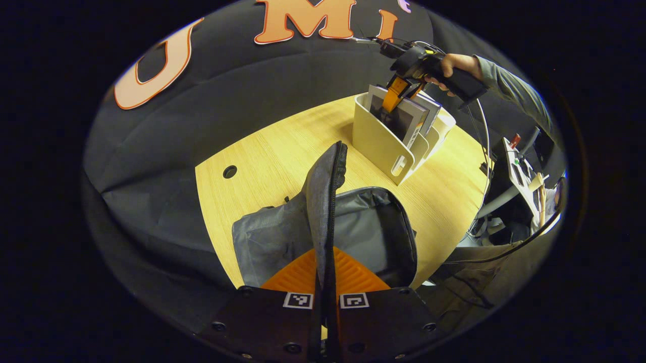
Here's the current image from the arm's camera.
depth from camera for the spot at (298, 238)
Answer: 319 millimeters.
In three-dimensional space, how far apart are the spot at (357, 271) and the spot at (333, 96)?
Answer: 744 millimeters.
Taking 840 millimeters as the threshold, is the spot at (333, 96) beyond it from the camera? True or false?
Answer: False.
What's the distance between the spot at (318, 286) and the spot at (428, 274)?
Answer: 415 millimeters.
